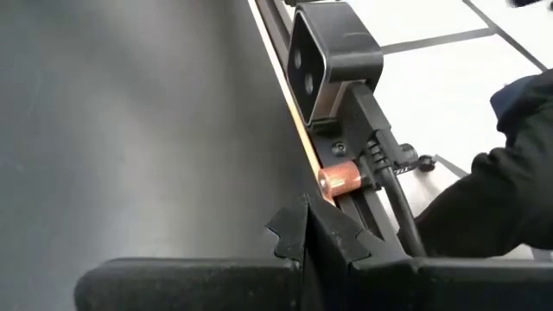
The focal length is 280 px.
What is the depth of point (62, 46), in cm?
20.0
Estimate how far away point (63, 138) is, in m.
0.16
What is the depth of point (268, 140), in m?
0.17
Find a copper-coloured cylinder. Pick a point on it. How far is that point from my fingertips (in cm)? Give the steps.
Where the fingertips would meet: pixel (305, 208), depth: about 11.0 cm
Copper-coloured cylinder: pixel (340, 180), depth: about 13.1 cm
Ahead = object depth - fingertip depth = 13.1 - 11.0 = 2.1 cm
Right of the fingertips: about 1.8 cm
Down from the fingertips: about -0.9 cm
Total distance = sqrt(ahead^2 + right^2 + down^2) = sqrt(2.1^2 + 1.8^2 + (-0.9)^2) = 2.9 cm
